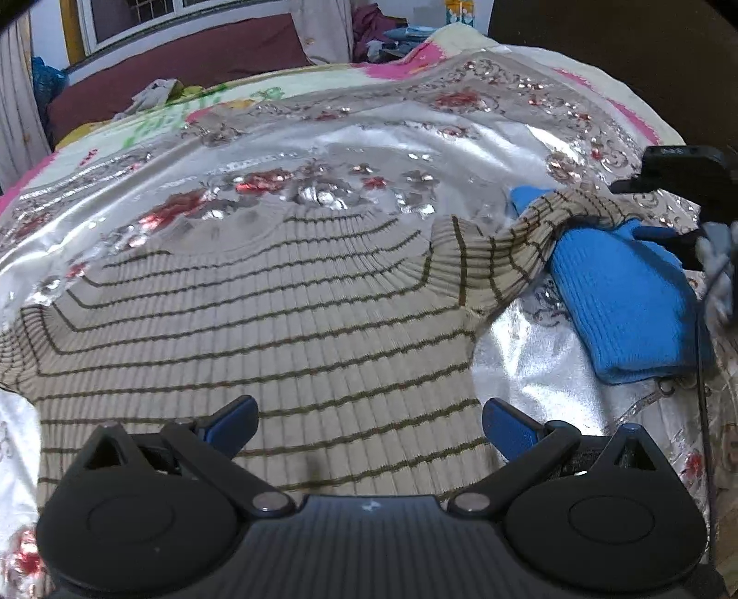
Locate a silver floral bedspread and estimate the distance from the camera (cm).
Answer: x=369, y=152, 46.1 centimeters
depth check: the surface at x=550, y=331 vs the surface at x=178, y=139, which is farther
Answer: The surface at x=178, y=139 is deeper.
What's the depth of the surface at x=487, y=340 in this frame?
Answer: 25.7 centimeters or so.
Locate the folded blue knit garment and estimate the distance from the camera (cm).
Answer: x=623, y=300, 23.3 centimeters
